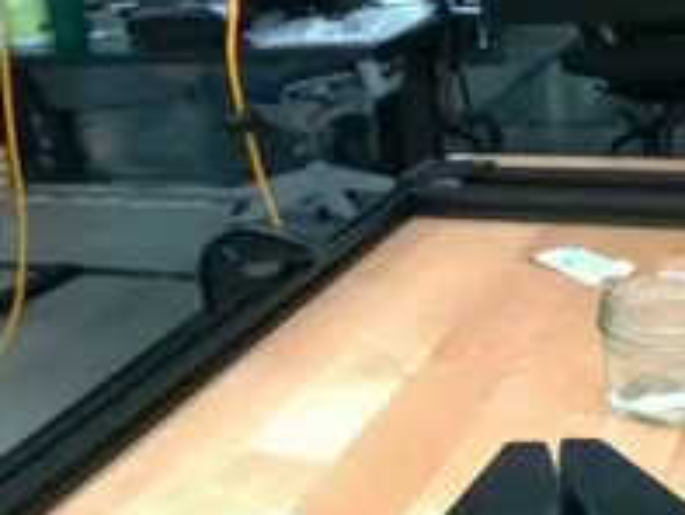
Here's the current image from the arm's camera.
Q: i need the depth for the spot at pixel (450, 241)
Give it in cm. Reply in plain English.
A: Along the camera's viewing axis, the spot at pixel (450, 241) is 75.8 centimetres out.
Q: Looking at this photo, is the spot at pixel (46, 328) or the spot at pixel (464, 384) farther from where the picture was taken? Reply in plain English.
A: From the camera's viewpoint, the farther of the spot at pixel (46, 328) and the spot at pixel (464, 384) is the spot at pixel (46, 328).
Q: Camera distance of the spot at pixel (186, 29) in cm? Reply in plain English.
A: From where the picture was taken, the spot at pixel (186, 29) is about 235.7 centimetres away.
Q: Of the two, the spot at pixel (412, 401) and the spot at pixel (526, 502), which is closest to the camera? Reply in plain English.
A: In this photo, of the spot at pixel (412, 401) and the spot at pixel (526, 502), the one closer to the camera is the spot at pixel (526, 502).
